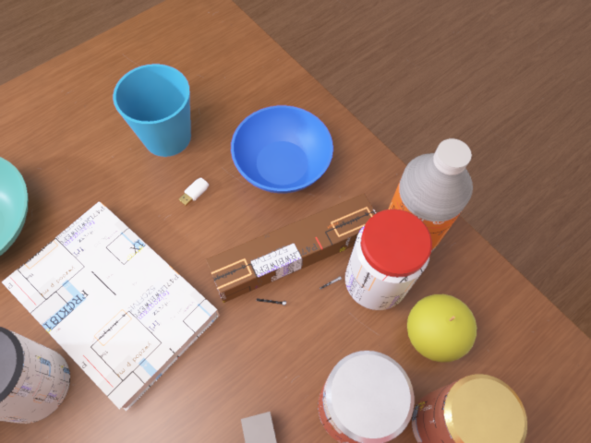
Question: The box at (289,248) to the jar at (388,258), how far? Tell me briefly.
Answer: Straight line: 12.9 cm.

Question: Tell me the distance between the cup at (156,102) and pixel (483,23). Tell me briefly.
Answer: approx 157.2 cm

Question: How far away from the viewer does the box at (289,248) sit? Tell me briefly.
Answer: Maybe 54.4 cm.

Question: How far is it from pixel (536,328) over to the can at (366,399)? Tell me briefly.
Answer: About 25.3 cm apart.

Question: Check which of the can at (366,399) and the cup at (156,102) is farther from the camera. Tell me briefly.
Answer: The cup is farther.

